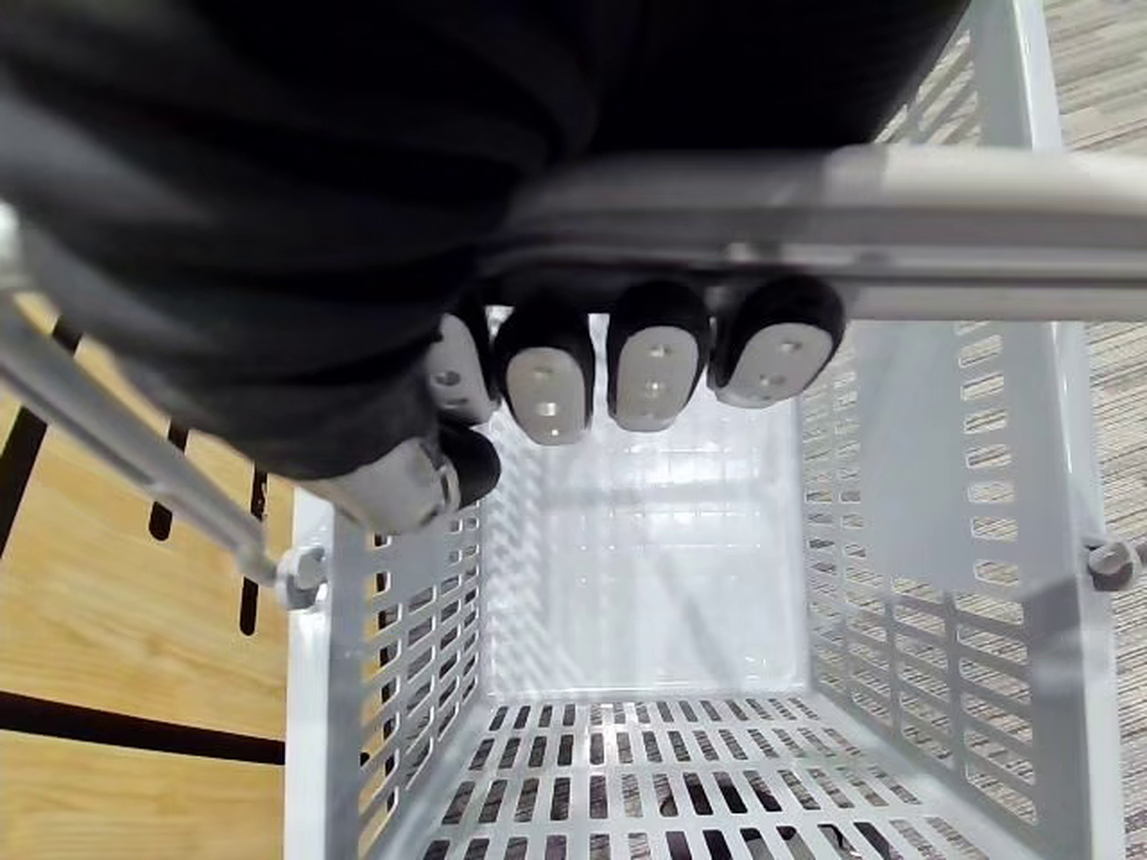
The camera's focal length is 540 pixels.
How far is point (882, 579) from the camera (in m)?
0.263
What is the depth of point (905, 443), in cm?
24.2
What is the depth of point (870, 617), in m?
0.273
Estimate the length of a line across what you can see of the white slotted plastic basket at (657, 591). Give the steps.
True size ≈ 23.0 cm
Edges: (328, 591), (1090, 591)
Size in pixels = 1090 − 328 = 762 px
